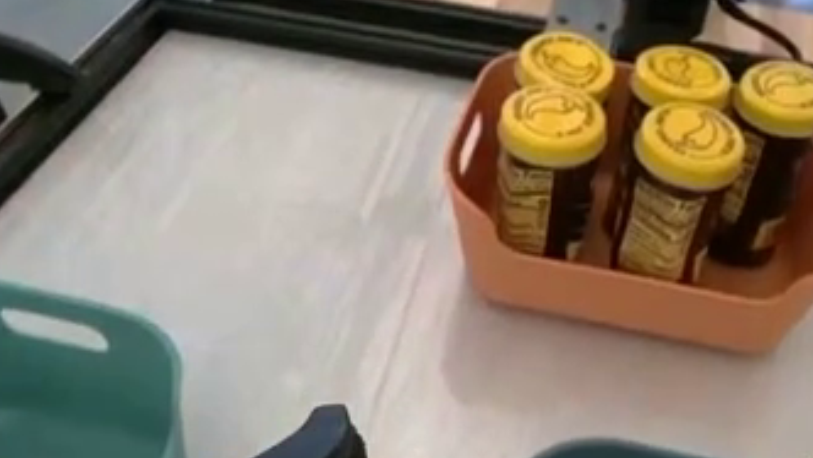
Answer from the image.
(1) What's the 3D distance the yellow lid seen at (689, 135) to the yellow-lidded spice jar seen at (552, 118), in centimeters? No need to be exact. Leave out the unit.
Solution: 6
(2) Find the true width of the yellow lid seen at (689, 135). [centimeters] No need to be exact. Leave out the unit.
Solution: 5
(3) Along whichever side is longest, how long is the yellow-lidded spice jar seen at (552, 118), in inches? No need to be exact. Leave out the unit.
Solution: 3
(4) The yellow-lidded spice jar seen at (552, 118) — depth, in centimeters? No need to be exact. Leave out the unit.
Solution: 37
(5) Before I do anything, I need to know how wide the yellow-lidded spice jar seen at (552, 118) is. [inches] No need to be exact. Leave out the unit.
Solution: 2
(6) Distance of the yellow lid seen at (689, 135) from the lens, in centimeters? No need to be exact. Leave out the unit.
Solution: 36
